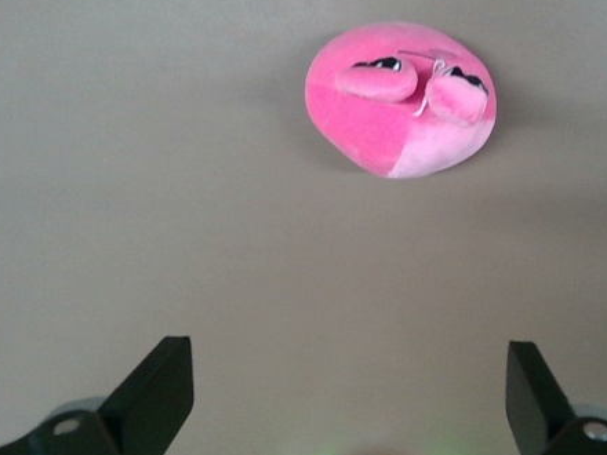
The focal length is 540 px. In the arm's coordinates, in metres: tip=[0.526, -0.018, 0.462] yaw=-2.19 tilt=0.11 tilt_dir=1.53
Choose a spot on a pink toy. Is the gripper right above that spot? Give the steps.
Pink toy: pixel (402, 99)
Where the gripper would land: (410, 169)
Gap right in the image ≈ 0.001 m
Gap up in the image ≈ 0.079 m
Image right, in the arm's axes = (cos(yaw), sin(yaw)) = (cos(-2.19), sin(-2.19)) = (-0.580, -0.814)
Image up, in the arm's axes = (-sin(yaw), cos(yaw)) = (0.814, -0.580)
Move = gap right × image right + gap up × image up = 0.001 × (-0.580, -0.814) + 0.079 × (0.814, -0.580) = (0.064, -0.047) m
Goal = tip + move = (0.526, -0.018) + (0.064, -0.047) = (0.590, -0.065) m
Distance to move = √(0.064² + (-0.047)²) = 0.079 m
Lined up (within 0.02 m)? 0.079 ≥ 0.02, so no
